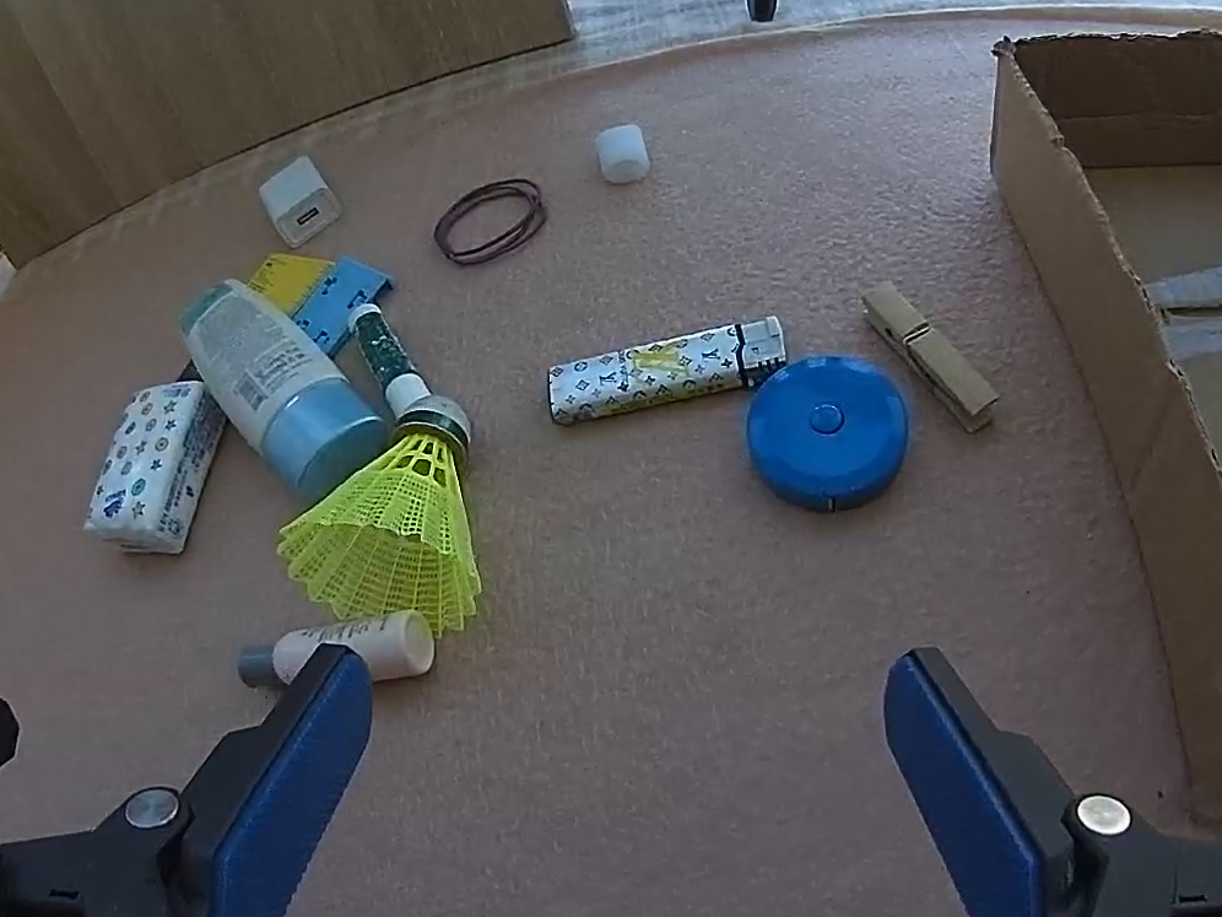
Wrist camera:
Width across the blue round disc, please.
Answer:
Around 4.9 cm
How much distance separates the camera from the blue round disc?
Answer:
Around 22.2 cm
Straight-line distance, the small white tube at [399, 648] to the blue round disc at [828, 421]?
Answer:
Around 14.6 cm
